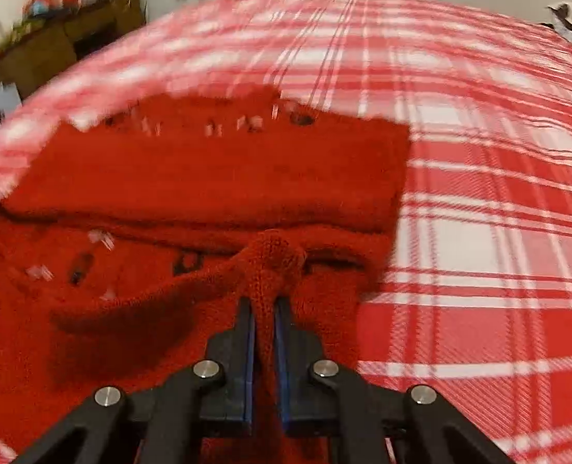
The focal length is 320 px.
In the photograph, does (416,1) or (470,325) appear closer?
(470,325)

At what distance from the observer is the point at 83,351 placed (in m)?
0.143

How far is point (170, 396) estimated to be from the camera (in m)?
0.067

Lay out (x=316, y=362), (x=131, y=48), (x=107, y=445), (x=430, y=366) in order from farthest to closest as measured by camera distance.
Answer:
(x=131, y=48) → (x=430, y=366) → (x=316, y=362) → (x=107, y=445)

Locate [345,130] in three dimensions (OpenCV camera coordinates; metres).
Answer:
(0.052, -0.087, 0.265)

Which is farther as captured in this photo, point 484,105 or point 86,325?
point 484,105

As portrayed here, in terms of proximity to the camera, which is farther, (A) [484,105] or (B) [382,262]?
(A) [484,105]

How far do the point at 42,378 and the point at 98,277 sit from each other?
0.260 feet

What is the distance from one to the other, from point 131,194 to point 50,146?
199 mm

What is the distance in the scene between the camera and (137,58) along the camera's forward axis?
0.548 metres

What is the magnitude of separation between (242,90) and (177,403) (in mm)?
351

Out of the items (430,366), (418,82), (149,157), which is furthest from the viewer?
(418,82)

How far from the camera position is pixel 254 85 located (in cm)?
35.1

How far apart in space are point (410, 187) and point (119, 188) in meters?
0.221

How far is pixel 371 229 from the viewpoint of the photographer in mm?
181

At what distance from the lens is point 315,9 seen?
0.683 m

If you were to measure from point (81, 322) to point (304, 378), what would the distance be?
12.8 centimetres

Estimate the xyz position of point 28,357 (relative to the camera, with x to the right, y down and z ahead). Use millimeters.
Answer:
(-158, 81, 141)

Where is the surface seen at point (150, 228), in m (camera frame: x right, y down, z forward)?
(-0.090, -0.002, 0.200)

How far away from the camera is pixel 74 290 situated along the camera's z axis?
17.8 cm

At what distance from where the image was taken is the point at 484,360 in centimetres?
12.8

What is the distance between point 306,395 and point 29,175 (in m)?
0.361

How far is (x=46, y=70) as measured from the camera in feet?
4.010
